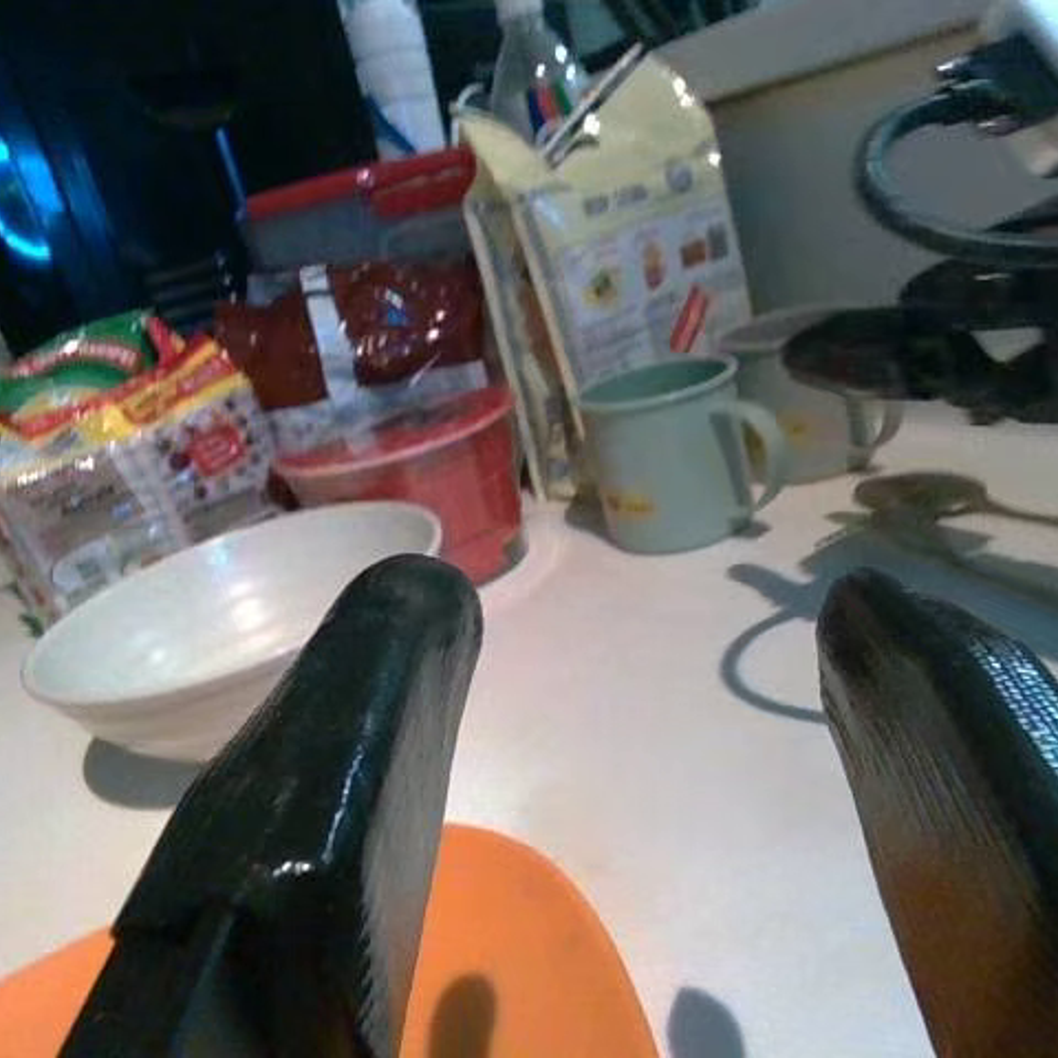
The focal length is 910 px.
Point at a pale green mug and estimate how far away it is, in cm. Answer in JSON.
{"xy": [668, 419], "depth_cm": 40.6}
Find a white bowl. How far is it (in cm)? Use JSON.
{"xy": [164, 662], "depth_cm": 37.2}
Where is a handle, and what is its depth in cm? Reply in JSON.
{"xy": [752, 417], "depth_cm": 39.9}
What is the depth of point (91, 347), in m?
0.52
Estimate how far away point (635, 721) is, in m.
0.31
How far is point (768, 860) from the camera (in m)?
0.24
